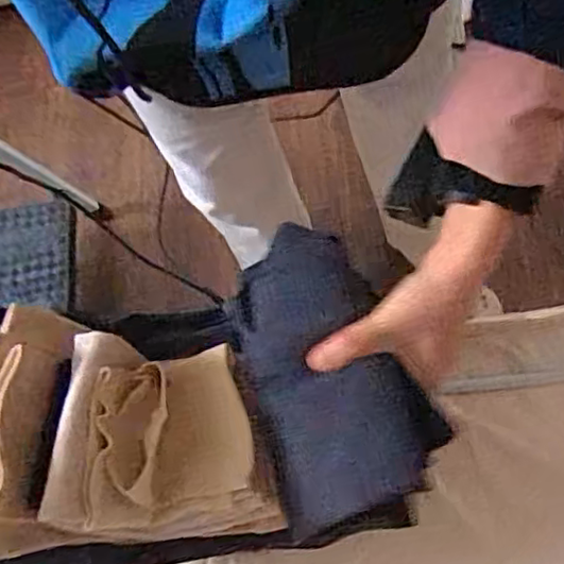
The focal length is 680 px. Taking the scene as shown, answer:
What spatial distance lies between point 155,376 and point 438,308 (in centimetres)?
18.9

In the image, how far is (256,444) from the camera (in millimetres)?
463

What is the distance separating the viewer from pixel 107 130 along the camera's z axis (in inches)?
56.98

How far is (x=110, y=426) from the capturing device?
0.433 m

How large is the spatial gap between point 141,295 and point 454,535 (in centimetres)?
87.7

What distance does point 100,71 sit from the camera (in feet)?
1.979

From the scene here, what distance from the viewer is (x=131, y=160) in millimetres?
1441

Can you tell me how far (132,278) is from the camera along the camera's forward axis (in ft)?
4.223

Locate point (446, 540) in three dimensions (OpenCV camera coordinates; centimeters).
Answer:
(13.6, 21.3, 52.5)

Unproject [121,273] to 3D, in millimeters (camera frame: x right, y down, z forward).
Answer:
(-278, -9, 1280)

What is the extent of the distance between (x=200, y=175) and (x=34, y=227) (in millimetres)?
553

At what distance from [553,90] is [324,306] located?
196mm

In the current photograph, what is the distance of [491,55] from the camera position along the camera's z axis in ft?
1.264

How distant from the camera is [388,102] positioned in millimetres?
846

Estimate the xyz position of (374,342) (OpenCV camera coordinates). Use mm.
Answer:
(61, 40, 428)

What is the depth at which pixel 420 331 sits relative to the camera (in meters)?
0.424

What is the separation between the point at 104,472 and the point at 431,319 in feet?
0.734
